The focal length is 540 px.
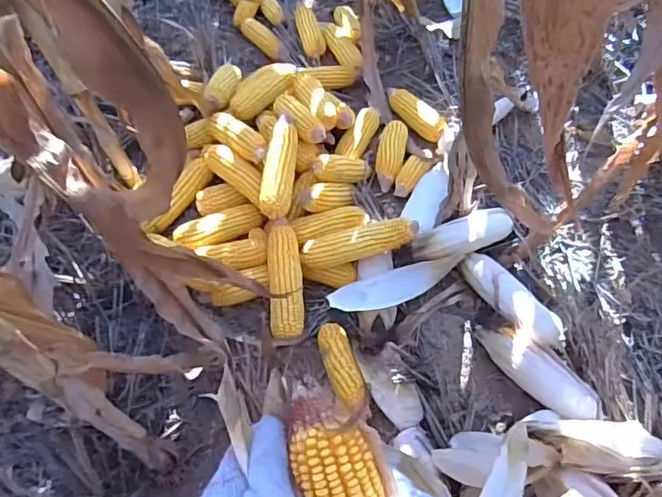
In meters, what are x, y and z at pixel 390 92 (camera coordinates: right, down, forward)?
(0.138, -0.355, 1.193)

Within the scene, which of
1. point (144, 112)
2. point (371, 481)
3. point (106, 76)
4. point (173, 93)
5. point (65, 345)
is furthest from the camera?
point (173, 93)

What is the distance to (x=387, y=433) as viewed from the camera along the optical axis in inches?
32.64

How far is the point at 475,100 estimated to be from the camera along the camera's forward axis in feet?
2.06

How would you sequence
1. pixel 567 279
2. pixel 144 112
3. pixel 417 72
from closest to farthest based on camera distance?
pixel 144 112 < pixel 567 279 < pixel 417 72

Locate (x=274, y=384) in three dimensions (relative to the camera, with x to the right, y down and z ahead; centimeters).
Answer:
(-3.6, 9.2, 37.2)

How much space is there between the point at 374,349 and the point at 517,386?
233 mm

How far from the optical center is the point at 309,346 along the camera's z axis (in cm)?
90.9

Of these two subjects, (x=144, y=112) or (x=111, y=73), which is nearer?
(x=111, y=73)

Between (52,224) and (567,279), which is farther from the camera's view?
(52,224)

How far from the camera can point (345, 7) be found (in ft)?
4.53

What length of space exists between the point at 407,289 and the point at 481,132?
329mm

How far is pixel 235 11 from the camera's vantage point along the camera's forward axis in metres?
1.42

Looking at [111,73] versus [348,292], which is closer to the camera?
[111,73]

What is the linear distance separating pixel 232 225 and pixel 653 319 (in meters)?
0.74

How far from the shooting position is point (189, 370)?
2.442 ft

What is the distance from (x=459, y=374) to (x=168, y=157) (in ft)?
1.82

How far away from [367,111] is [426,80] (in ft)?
0.63

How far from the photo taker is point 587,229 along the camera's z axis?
3.076 ft

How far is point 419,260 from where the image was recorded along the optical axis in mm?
908

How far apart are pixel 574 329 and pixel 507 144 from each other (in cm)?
39.7

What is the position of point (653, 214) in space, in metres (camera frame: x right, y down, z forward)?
(0.602, -0.063, 0.940)

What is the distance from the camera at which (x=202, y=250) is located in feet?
3.08
